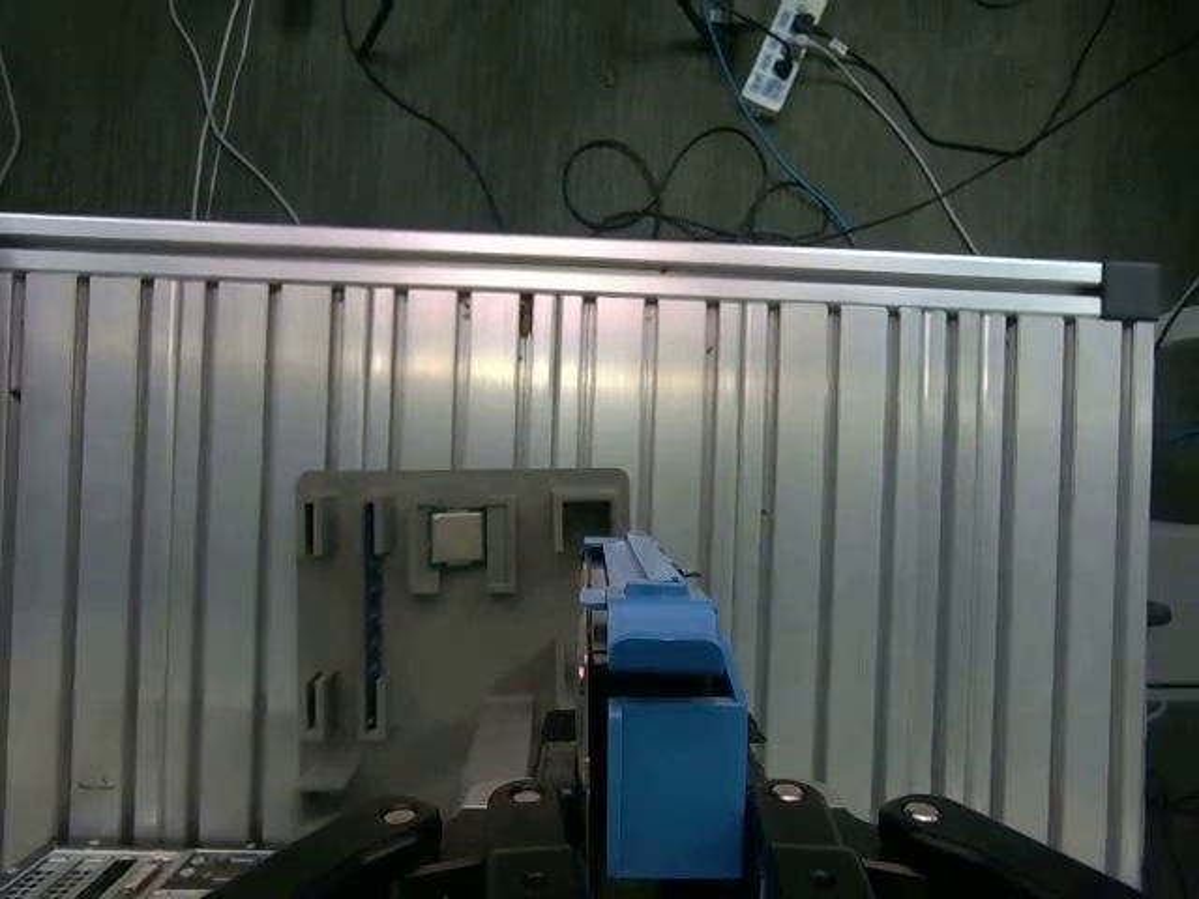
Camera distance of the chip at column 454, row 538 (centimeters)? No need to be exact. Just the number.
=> 46
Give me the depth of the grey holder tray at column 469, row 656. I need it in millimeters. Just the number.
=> 464
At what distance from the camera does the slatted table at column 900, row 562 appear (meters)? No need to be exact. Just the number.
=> 0.48
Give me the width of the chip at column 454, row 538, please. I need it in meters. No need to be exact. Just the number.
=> 0.03
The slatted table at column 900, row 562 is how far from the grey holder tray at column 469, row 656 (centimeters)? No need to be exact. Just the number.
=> 28
